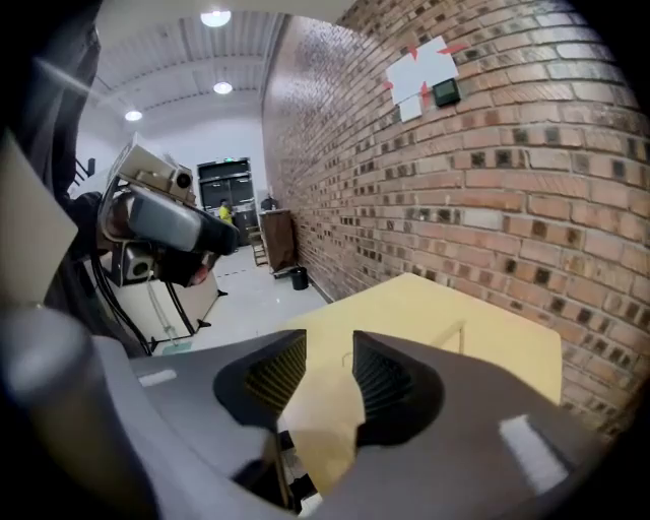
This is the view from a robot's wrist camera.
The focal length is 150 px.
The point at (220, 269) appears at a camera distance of 3090 millimeters.
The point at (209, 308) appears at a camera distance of 1632 millimeters.
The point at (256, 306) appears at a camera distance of 1736 millimeters.
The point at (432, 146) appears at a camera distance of 395 millimeters.
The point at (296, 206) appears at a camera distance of 2051 millimeters.
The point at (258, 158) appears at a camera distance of 4260 millimeters.
